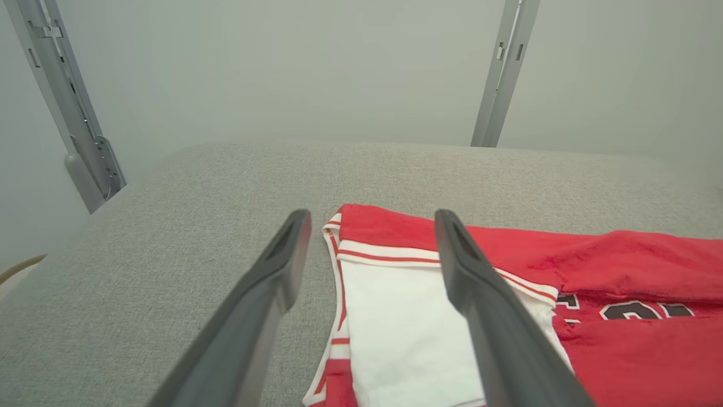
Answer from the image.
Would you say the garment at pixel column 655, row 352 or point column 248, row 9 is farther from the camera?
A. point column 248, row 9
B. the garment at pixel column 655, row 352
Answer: A. point column 248, row 9
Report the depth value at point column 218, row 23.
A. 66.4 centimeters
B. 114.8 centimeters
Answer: A. 66.4 centimeters
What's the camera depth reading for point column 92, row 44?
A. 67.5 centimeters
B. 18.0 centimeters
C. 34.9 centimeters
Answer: A. 67.5 centimeters
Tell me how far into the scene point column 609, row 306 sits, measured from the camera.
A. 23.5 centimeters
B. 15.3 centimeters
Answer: A. 23.5 centimeters
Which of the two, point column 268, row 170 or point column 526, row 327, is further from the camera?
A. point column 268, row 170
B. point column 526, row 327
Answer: A. point column 268, row 170
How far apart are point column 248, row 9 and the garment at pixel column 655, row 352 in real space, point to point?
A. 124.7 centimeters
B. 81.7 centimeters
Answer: B. 81.7 centimeters
